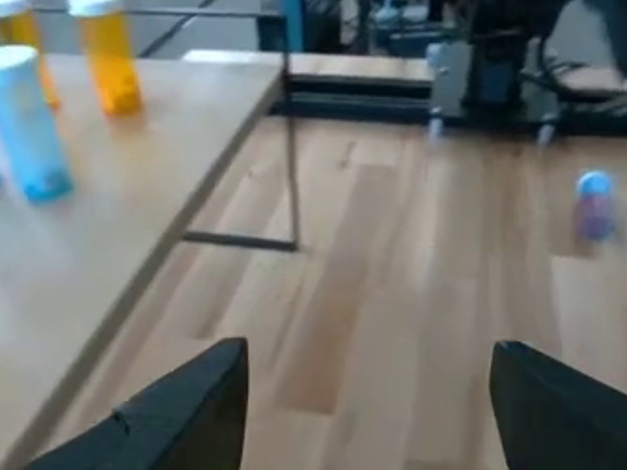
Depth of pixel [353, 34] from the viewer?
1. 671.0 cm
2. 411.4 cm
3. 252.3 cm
3
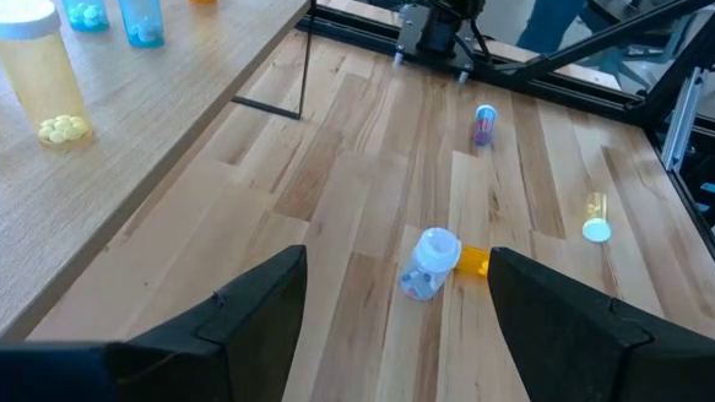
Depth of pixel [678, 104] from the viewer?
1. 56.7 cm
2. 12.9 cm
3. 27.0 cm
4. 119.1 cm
1
